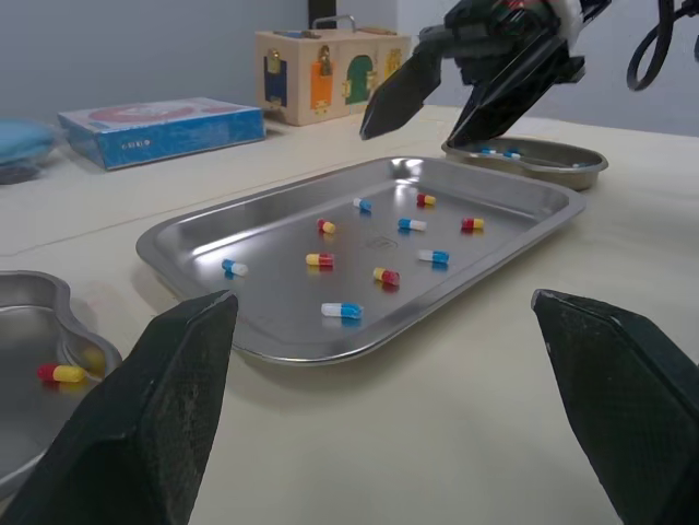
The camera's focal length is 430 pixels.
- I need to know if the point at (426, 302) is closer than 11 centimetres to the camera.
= no
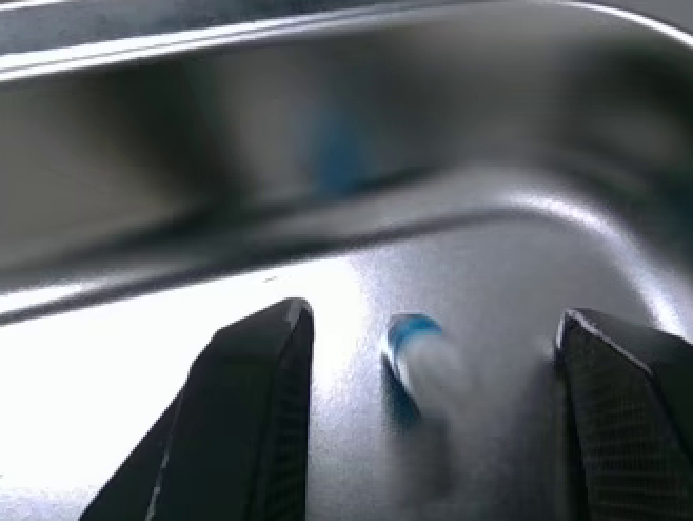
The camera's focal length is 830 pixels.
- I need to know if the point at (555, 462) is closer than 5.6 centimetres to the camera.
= no
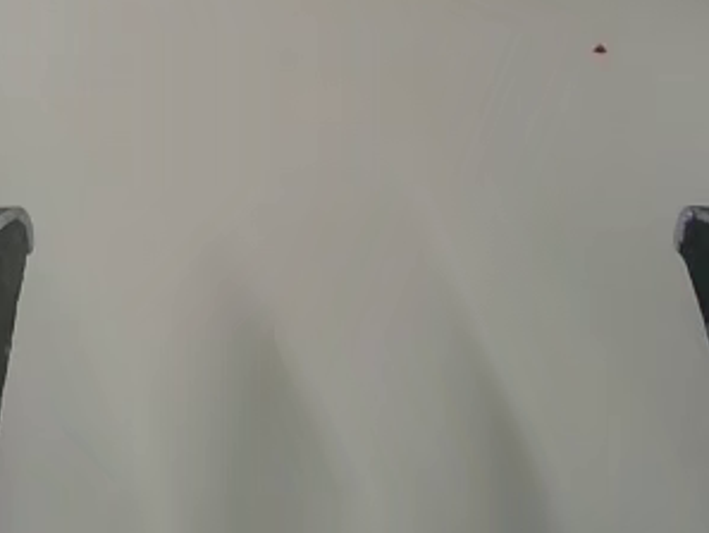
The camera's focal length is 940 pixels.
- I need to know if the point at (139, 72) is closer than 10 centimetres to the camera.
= no
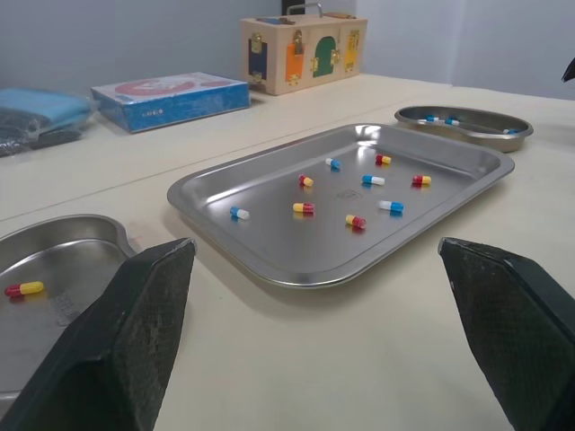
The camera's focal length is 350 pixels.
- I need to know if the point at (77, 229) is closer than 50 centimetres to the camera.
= yes
